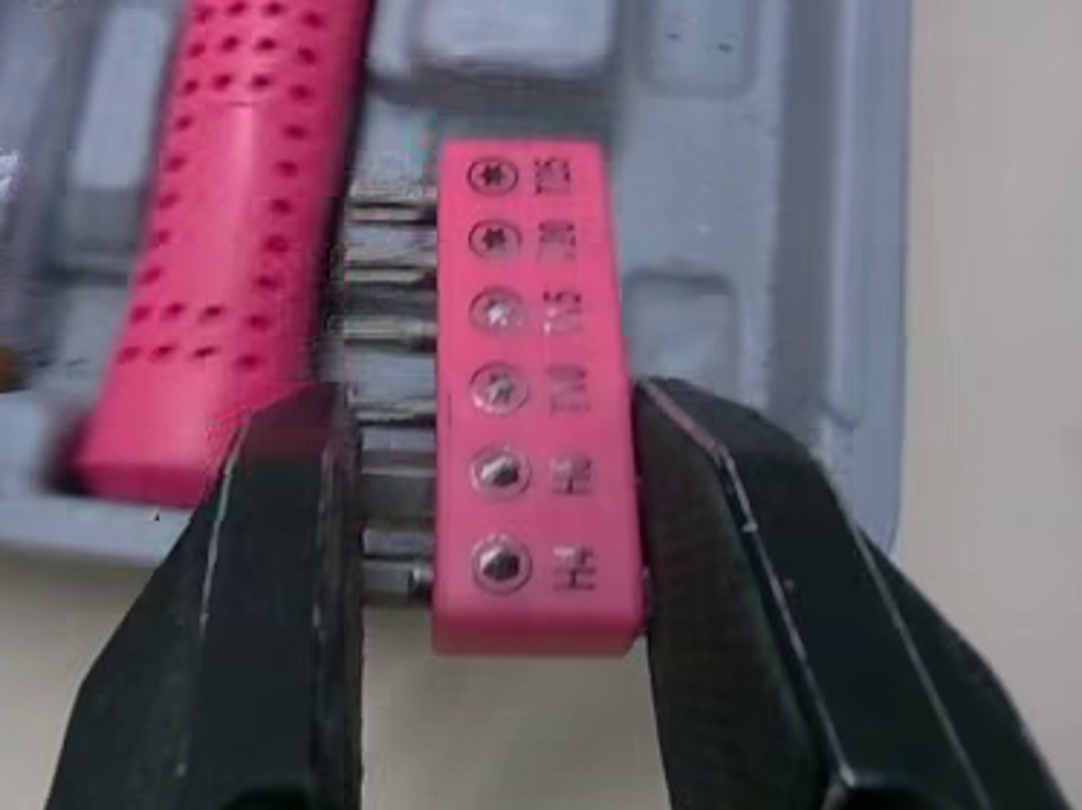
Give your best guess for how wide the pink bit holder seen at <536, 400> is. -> About 1.6 centimetres
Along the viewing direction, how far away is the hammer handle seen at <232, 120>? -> About 12.7 centimetres
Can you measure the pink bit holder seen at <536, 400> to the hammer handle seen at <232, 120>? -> About 5.3 centimetres
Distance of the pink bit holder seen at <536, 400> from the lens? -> About 9.7 centimetres
